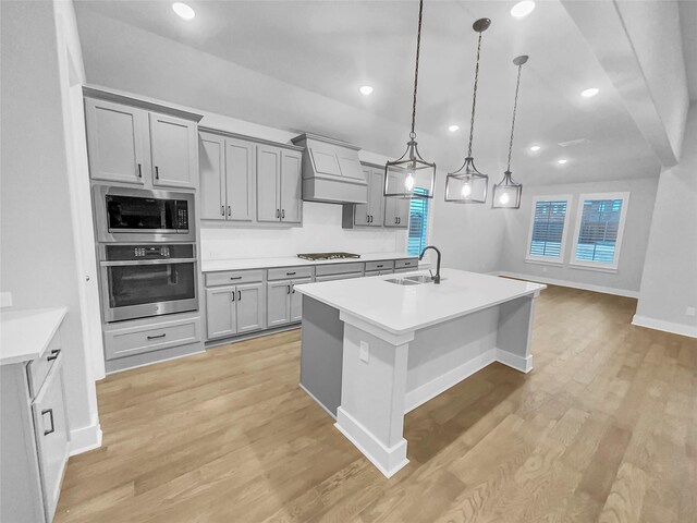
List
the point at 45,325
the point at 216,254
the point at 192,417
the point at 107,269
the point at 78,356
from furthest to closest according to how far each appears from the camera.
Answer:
the point at 216,254 > the point at 107,269 > the point at 192,417 > the point at 78,356 > the point at 45,325

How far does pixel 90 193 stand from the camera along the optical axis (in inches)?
93.6

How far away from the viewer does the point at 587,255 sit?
6938 millimetres

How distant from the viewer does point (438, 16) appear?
2328mm

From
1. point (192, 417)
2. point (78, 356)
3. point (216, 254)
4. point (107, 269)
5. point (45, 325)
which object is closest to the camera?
point (45, 325)

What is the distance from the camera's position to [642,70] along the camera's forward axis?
2008 mm

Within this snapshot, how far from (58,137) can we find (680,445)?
4221mm

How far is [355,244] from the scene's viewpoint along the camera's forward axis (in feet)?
16.7

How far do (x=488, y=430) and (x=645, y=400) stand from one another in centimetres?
164

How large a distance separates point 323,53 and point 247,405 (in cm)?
317

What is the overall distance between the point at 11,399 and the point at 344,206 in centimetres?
408

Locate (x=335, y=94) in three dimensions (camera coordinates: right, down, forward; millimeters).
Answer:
(-150, -1997, 3498)

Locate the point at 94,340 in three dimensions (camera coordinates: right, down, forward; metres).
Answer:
(-2.15, 0.67, 2.48)

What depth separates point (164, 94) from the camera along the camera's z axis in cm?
311

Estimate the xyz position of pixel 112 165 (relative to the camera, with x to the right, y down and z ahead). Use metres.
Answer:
(-1.97, -0.80, 2.44)

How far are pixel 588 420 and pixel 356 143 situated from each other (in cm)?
434

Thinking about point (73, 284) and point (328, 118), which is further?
point (328, 118)

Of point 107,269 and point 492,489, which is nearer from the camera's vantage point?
point 492,489

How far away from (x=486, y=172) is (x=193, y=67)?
6.27m

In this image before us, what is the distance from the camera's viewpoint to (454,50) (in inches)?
109

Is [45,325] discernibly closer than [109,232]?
Yes

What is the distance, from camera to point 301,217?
4.01m

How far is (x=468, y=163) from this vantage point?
97.0 inches
